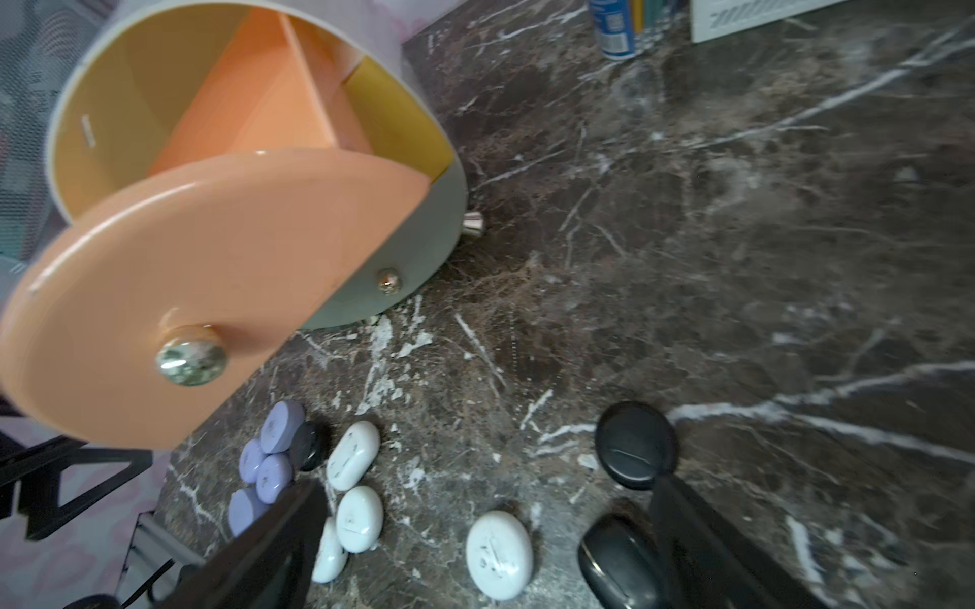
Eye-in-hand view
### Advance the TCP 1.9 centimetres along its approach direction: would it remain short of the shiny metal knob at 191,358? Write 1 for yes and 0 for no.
1

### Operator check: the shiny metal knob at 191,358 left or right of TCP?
left

